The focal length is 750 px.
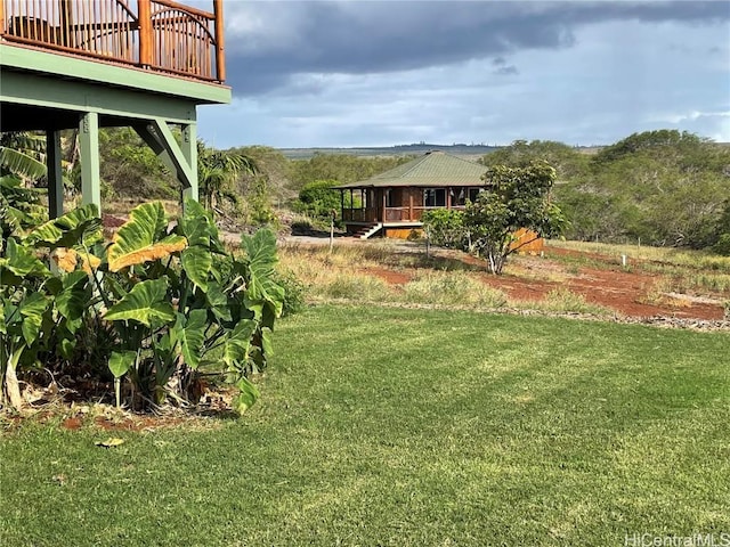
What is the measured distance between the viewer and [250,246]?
5.85 meters

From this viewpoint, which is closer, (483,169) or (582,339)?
(582,339)

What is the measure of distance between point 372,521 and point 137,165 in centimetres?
3312

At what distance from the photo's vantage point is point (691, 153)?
197 feet

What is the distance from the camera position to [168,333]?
5422 mm

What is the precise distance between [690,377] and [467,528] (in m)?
4.61

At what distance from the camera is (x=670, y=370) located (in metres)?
7.91

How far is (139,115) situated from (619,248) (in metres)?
30.0

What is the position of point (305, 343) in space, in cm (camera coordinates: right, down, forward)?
(-71, 83, 896)

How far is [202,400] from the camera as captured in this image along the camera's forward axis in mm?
6129

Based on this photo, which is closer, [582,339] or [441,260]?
[582,339]

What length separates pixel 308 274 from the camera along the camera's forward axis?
52.0 feet

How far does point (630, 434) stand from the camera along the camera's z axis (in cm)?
551

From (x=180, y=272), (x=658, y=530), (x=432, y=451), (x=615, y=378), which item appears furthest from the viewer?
(x=615, y=378)

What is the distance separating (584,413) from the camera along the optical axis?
6.13 meters

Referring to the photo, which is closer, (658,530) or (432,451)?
(658,530)

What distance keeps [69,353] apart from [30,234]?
96 cm

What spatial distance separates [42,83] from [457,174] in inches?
1251

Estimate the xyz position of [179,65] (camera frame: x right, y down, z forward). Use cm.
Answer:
(-192, -215, 779)

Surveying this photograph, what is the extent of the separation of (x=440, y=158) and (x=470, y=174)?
9.37 feet

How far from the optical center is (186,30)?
7.87 meters

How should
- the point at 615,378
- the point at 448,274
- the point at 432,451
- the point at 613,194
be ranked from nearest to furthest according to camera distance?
the point at 432,451
the point at 615,378
the point at 448,274
the point at 613,194

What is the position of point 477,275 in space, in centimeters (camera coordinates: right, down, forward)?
(308, 5, 2066)
